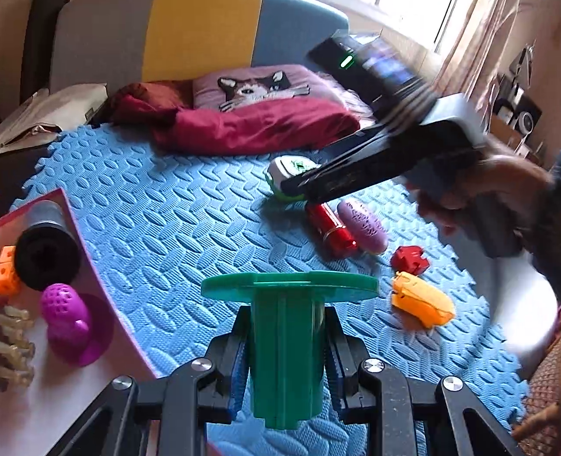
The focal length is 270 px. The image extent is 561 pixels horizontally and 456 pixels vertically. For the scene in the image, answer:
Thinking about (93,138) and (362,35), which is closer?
(362,35)

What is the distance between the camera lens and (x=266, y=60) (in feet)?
2.68

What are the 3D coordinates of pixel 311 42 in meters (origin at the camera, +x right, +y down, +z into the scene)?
(0.111, -0.697, 0.822)

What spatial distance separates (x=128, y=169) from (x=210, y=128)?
115 millimetres

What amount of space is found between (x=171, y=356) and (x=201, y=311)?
4.2 cm

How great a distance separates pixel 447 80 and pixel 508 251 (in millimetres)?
1648

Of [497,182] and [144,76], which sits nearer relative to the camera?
[497,182]

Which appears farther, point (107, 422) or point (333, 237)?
point (333, 237)

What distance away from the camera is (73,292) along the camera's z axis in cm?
12.6

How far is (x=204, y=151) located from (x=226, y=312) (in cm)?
22.0

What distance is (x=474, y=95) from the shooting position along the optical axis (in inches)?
47.67

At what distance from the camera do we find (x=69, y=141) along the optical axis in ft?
0.98

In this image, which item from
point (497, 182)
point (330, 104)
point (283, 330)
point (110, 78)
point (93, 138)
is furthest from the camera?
point (110, 78)

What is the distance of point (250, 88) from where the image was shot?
684 mm

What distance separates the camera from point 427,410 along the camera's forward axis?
5.8cm

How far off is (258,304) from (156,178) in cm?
24.4

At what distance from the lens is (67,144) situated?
11.54 inches

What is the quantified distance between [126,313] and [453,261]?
14.91 inches

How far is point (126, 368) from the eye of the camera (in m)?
0.14

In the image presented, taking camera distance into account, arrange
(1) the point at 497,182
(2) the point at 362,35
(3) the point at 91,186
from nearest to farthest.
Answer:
(1) the point at 497,182
(2) the point at 362,35
(3) the point at 91,186

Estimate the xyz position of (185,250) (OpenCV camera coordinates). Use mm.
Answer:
(-82, 19, 219)

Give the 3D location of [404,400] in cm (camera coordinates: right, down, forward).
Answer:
(3.4, 4.7, 5.6)

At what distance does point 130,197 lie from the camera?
24.7cm
